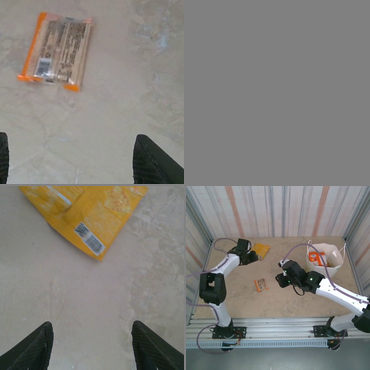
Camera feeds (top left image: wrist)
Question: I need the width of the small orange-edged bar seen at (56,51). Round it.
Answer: 7 centimetres

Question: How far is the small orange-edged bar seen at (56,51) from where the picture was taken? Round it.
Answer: 35 centimetres

